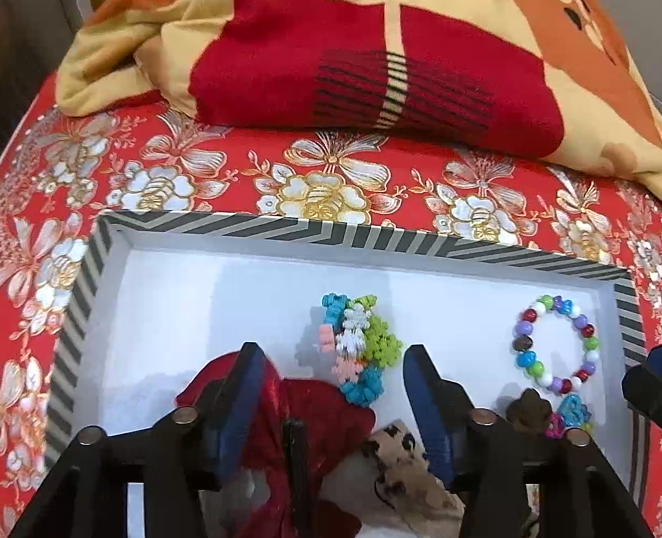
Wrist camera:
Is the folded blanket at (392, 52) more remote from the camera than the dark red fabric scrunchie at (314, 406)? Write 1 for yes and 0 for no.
1
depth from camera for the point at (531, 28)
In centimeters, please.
20.8 cm
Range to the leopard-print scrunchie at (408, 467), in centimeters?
11.5 cm
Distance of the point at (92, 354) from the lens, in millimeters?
137 mm
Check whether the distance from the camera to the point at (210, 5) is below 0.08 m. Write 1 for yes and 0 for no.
0
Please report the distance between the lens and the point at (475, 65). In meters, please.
0.196 m
